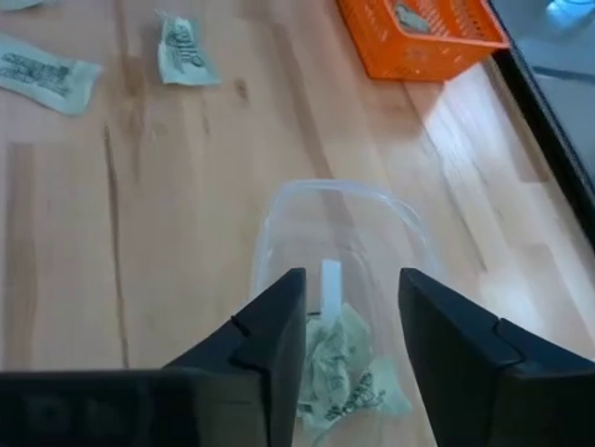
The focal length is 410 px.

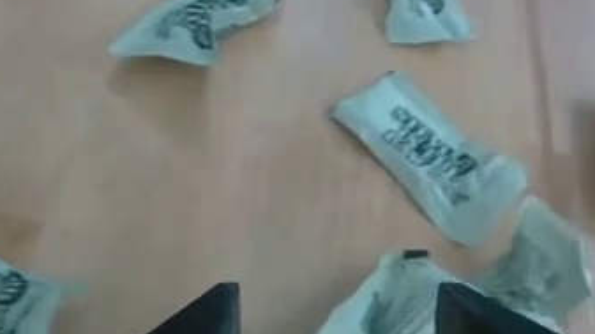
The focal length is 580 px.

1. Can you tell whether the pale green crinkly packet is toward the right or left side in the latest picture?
right
